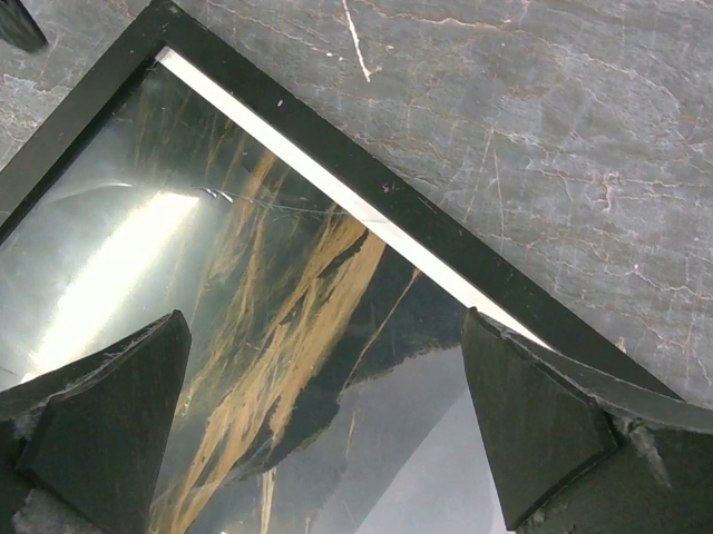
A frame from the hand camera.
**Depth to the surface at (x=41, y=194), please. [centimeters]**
25.4

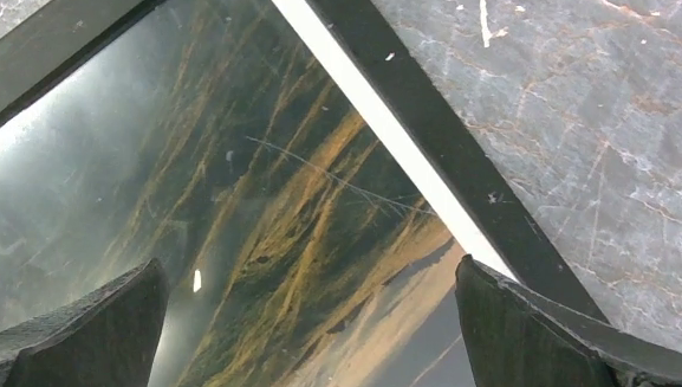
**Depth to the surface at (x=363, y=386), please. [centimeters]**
21.9

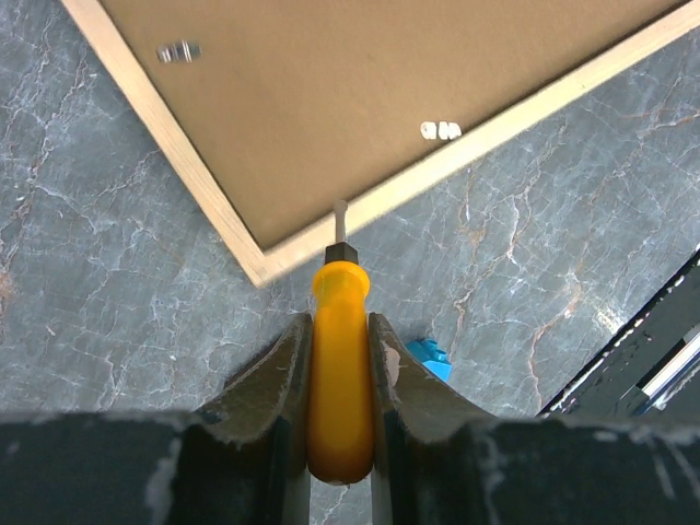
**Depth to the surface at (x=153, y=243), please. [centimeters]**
27.7

